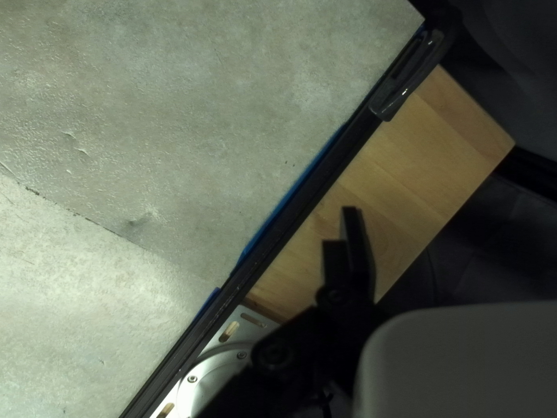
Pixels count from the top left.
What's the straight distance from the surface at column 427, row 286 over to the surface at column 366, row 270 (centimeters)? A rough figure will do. Looks like 135 cm.
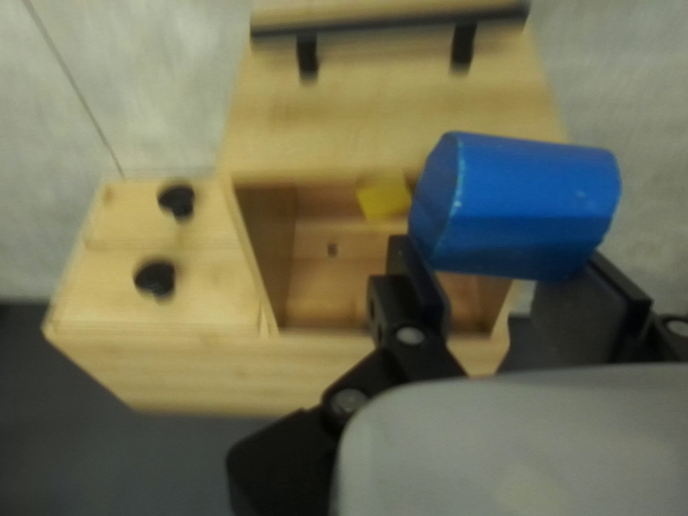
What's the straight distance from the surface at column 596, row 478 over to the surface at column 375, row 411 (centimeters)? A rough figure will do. Looks like 3 cm.
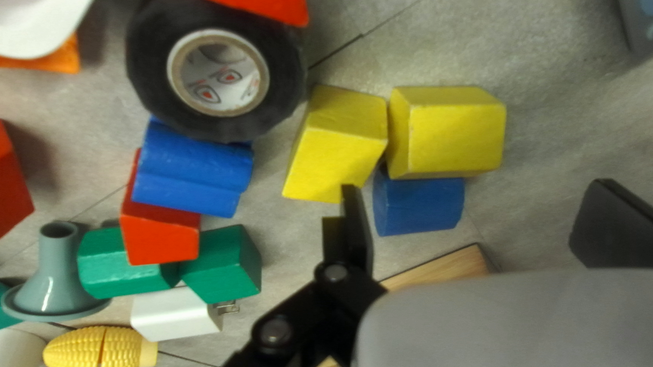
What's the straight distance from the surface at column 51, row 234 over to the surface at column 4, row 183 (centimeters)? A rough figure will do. Looks like 6 cm.
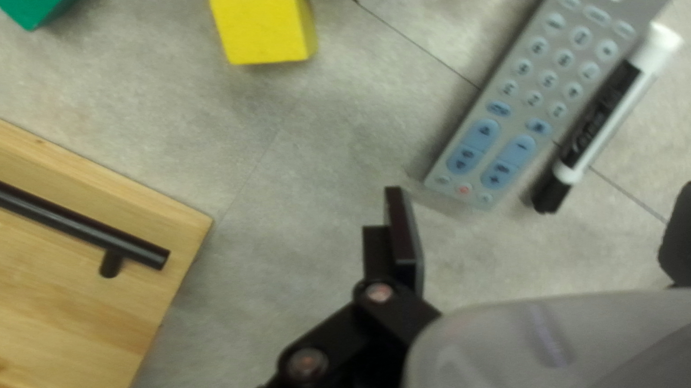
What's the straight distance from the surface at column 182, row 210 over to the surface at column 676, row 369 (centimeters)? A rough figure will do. Looks like 31 cm.
